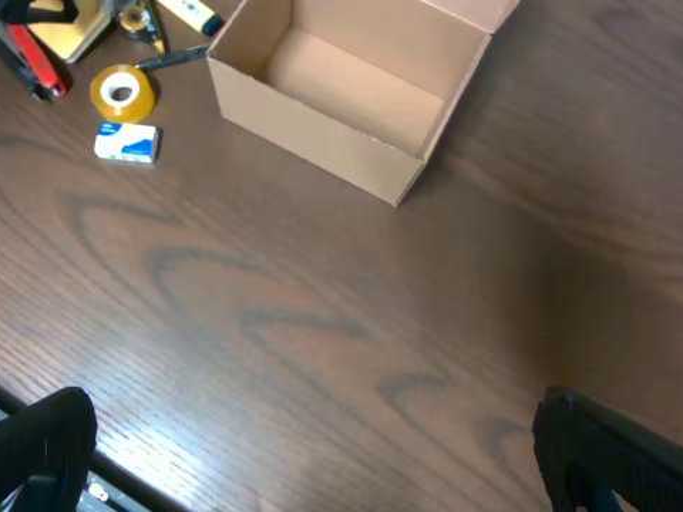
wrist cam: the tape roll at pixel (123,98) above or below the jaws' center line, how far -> up: 0.023 m
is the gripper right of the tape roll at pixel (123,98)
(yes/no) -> yes
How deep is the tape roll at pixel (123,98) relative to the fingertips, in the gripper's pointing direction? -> 0.397 m
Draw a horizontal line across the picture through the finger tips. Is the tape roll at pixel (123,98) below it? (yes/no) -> no
